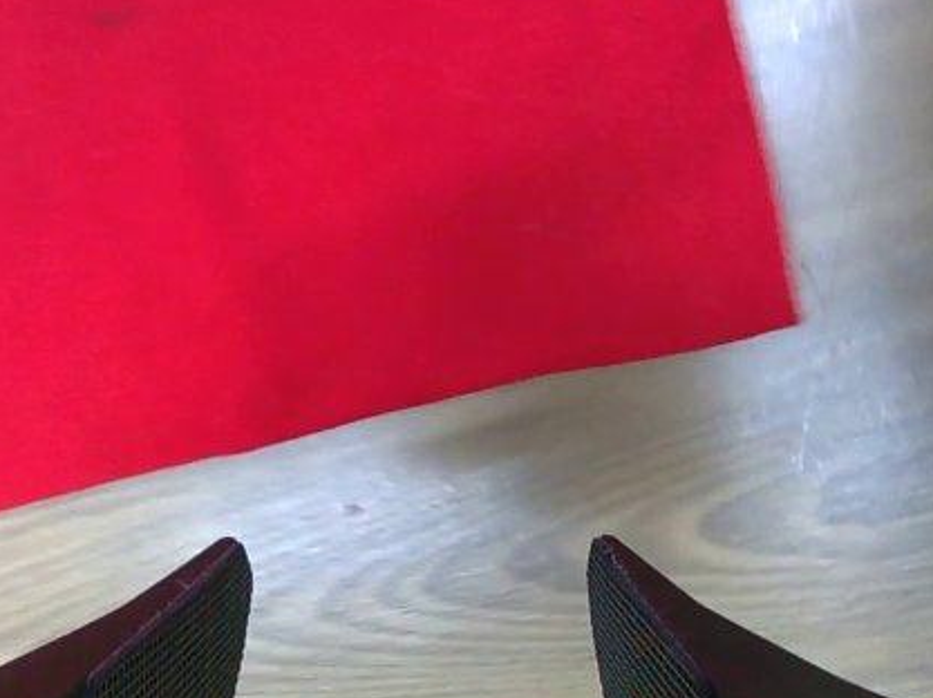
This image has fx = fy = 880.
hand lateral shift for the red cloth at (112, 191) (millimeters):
64 left
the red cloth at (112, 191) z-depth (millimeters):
185
